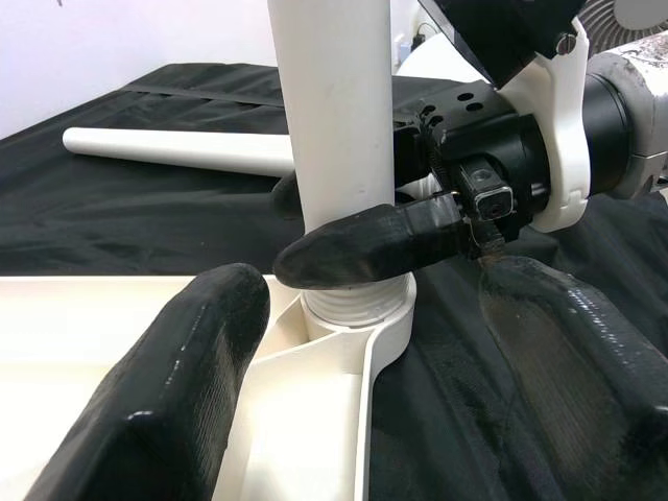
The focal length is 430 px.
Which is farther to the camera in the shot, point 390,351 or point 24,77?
point 24,77

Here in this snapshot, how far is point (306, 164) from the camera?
15.6 cm

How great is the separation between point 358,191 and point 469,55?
0.200ft

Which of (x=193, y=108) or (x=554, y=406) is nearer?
(x=554, y=406)

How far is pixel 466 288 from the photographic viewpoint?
242mm

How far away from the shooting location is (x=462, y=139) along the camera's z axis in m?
0.156

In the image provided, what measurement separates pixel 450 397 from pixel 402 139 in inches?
4.68

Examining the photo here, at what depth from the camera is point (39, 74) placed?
473 millimetres

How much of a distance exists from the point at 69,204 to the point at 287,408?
29.4cm

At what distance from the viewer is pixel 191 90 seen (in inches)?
23.36

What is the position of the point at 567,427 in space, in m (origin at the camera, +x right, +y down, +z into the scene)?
(0.037, 0.029, 0.069)

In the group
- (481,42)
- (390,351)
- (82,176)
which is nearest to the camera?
(481,42)

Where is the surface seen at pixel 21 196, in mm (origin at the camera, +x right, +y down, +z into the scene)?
(-288, -49, 386)

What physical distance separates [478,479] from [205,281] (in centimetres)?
14.2

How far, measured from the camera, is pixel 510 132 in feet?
0.508

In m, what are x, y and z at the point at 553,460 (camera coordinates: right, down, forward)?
(0.037, 0.036, 0.071)

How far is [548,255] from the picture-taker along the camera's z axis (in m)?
0.261

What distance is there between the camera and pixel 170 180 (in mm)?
382

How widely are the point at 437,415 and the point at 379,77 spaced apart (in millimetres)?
142

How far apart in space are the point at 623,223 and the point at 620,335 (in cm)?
25.8

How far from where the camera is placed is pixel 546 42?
12.7cm

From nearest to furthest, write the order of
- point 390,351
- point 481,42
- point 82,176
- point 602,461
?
point 602,461 < point 481,42 < point 390,351 < point 82,176

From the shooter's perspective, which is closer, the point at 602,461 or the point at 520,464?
the point at 602,461
